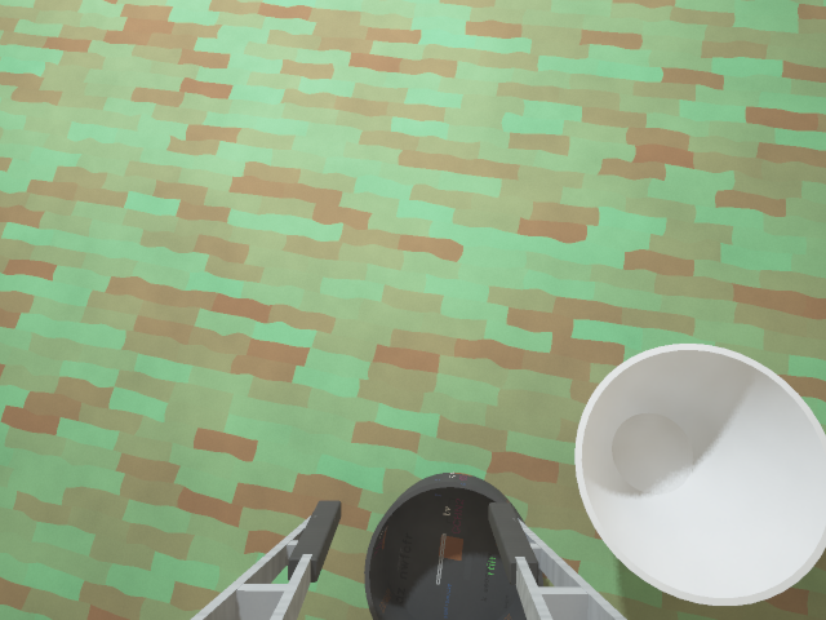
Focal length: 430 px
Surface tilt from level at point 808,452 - 63 deg
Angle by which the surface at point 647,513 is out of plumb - 31 deg
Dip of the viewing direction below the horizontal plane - 76 deg
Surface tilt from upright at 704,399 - 31 deg
